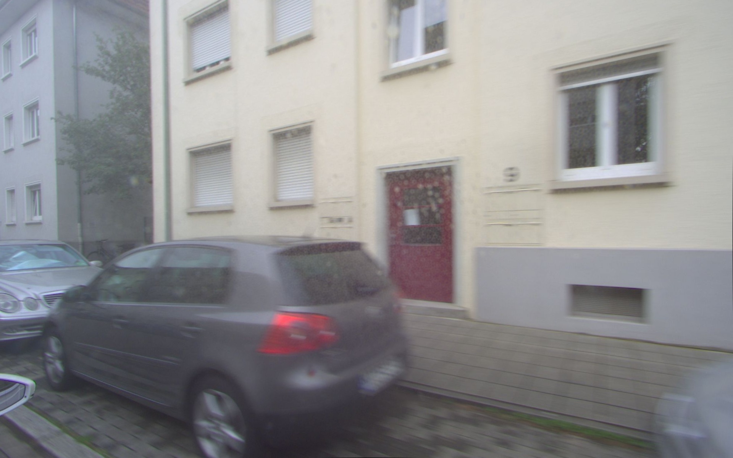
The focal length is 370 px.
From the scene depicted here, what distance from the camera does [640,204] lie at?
4.48 metres

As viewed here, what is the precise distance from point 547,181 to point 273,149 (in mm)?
5276

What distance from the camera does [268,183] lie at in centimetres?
784

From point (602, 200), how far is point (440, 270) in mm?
2466

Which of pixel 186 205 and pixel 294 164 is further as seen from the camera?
pixel 186 205

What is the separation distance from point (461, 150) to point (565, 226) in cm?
181

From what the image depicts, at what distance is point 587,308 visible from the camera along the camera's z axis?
4886mm

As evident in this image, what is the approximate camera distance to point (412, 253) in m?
6.44

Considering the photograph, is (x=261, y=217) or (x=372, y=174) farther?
(x=261, y=217)

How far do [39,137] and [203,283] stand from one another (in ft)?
55.8

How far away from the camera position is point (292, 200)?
7.51 m

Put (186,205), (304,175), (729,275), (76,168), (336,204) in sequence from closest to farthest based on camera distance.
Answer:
(729,275)
(336,204)
(304,175)
(186,205)
(76,168)

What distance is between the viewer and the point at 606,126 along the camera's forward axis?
4.84 m

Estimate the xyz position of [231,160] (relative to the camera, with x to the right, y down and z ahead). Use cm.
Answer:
(-315, -170, 873)

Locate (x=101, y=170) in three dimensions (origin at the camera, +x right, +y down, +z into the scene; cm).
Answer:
(-826, -196, 1167)

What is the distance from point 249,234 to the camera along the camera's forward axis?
818 cm

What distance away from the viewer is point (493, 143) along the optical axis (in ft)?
17.7

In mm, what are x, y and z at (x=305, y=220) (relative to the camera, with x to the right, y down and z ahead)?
(-1188, -295, 7312)

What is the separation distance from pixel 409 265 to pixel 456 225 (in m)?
1.13

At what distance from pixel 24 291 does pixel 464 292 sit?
6.02 m

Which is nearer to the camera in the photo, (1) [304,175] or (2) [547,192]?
(2) [547,192]

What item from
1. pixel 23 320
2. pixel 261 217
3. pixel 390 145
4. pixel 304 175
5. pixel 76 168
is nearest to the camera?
pixel 23 320

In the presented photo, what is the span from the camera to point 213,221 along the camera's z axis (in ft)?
29.1
